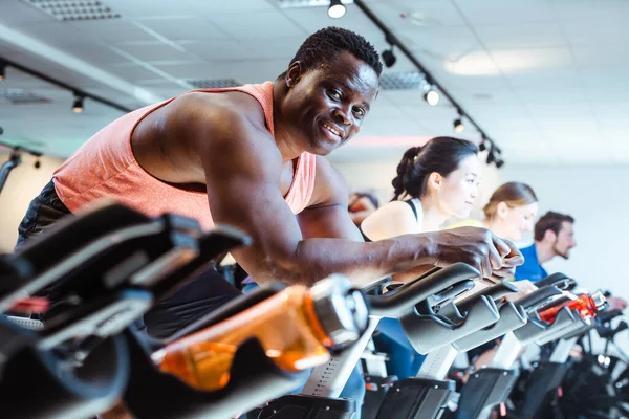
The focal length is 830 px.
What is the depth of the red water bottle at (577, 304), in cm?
265.8
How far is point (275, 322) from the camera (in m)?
0.765
